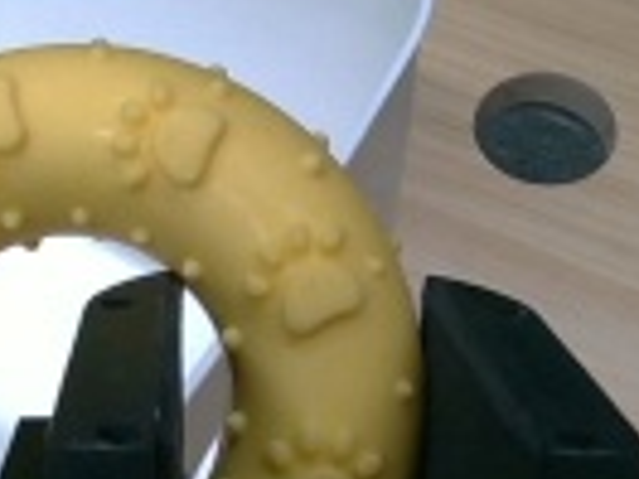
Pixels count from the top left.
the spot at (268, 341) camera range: 3.6 inches
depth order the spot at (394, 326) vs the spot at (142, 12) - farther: the spot at (142, 12)
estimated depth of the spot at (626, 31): 16.3 inches
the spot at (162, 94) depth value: 3.7 inches
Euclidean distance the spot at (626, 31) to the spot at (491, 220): 3.9 inches
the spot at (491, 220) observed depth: 14.7 inches
